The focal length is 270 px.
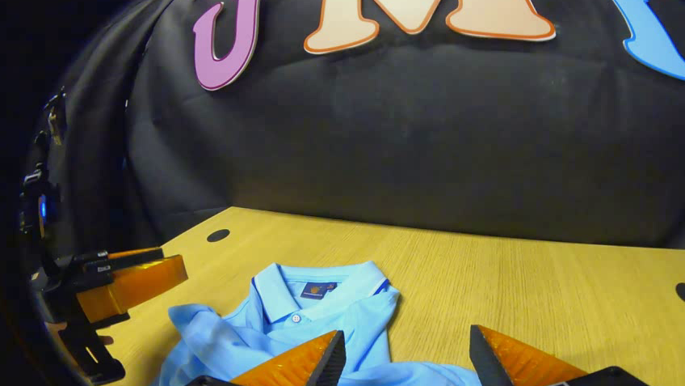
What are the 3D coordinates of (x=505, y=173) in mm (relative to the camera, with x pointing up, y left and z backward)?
(38, -228, -315)

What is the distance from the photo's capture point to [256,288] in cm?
30.9

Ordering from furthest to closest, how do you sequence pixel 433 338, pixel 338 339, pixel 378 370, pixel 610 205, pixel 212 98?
1. pixel 212 98
2. pixel 610 205
3. pixel 433 338
4. pixel 378 370
5. pixel 338 339

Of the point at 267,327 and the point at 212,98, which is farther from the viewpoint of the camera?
the point at 212,98

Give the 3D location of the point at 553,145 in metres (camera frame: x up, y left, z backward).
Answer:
(0.087, -0.279, -0.262)

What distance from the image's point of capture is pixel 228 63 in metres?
0.438

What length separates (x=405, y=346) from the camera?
0.205m

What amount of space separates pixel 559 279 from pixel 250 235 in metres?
0.557

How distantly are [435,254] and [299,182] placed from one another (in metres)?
0.295

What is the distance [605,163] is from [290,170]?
540 millimetres

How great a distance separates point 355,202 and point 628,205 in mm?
485

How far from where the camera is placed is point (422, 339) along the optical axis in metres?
0.208

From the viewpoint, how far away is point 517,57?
0.241 meters

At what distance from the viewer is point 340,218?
50.0cm

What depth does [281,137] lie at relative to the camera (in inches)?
18.34

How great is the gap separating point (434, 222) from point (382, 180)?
0.389ft

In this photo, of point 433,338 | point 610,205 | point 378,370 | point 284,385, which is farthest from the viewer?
point 610,205

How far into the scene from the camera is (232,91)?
0.469 meters

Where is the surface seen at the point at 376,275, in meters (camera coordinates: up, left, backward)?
(-0.118, -0.040, -0.311)

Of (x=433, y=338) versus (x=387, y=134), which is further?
(x=387, y=134)

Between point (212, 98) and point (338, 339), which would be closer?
point (338, 339)

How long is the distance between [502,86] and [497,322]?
13.07 inches

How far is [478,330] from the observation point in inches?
4.36
